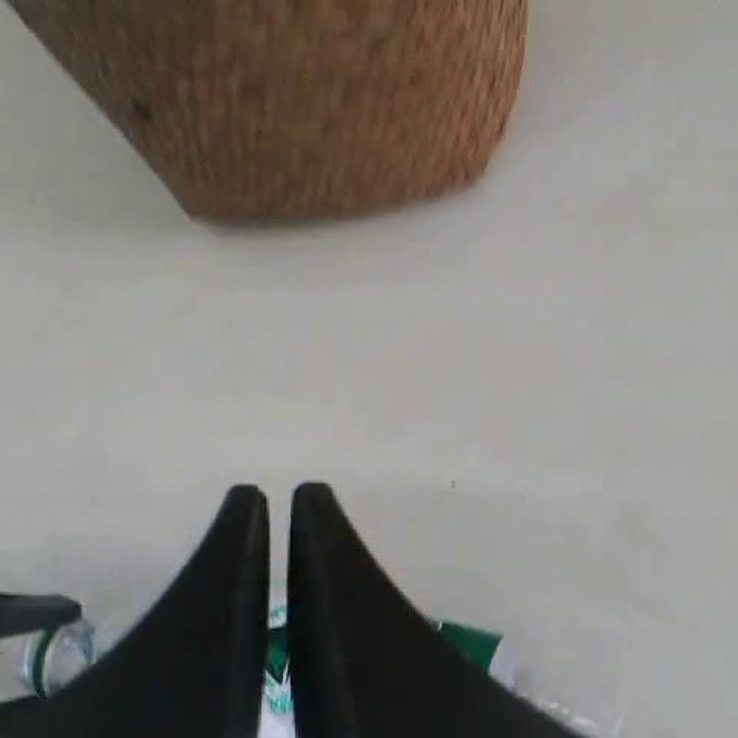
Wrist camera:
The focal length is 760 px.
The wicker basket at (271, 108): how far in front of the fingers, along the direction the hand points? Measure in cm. Roughly 20.2 centimeters.
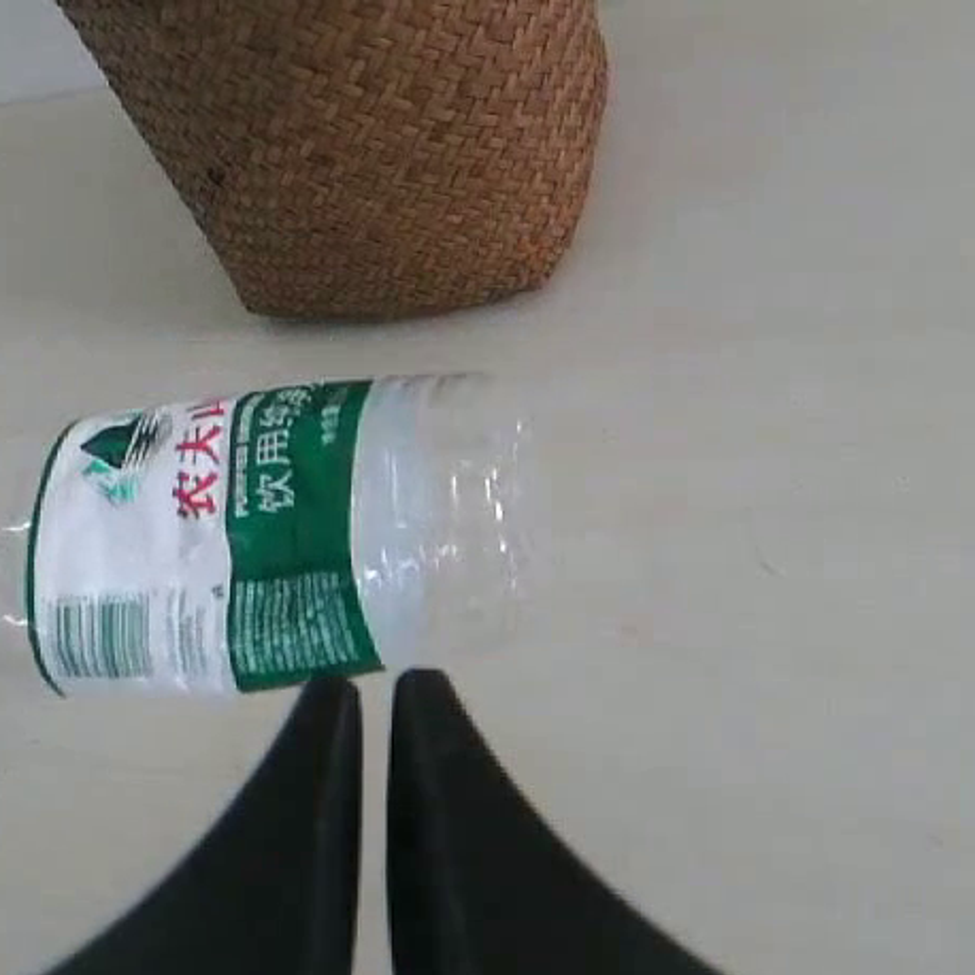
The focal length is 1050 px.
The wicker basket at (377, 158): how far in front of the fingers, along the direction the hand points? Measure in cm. Roughly 32.2 centimeters.
